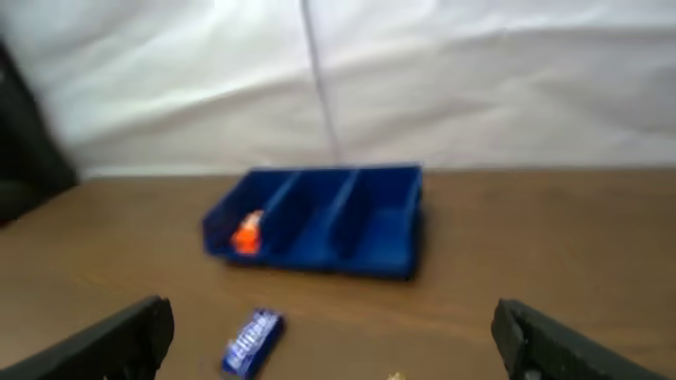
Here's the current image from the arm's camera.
Q: If someone slid the blue tray at 339,220 over to the blue pack at 247,352, would it travel up or down in the frame?
A: Down
Q: gripper needs to avoid the blue pack at 247,352 — move left or right?
A: Right
